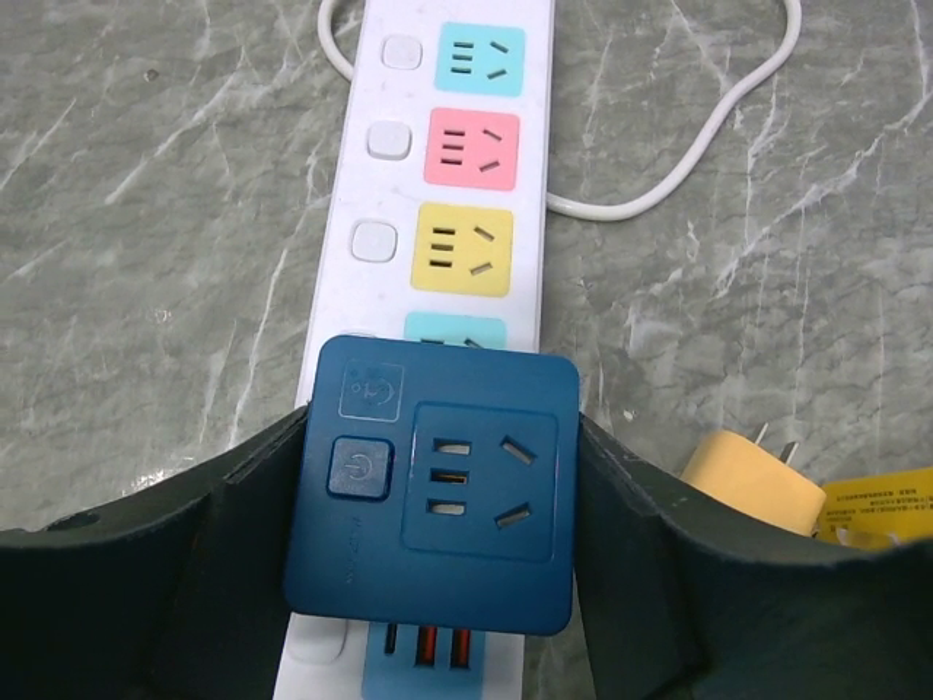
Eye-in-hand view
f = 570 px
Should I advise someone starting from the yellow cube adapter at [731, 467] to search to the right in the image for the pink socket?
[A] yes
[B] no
B
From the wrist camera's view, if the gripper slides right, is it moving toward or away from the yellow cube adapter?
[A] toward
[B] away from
A
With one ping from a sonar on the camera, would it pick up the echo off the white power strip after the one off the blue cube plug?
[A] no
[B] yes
B
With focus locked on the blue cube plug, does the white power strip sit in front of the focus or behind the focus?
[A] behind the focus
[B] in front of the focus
A
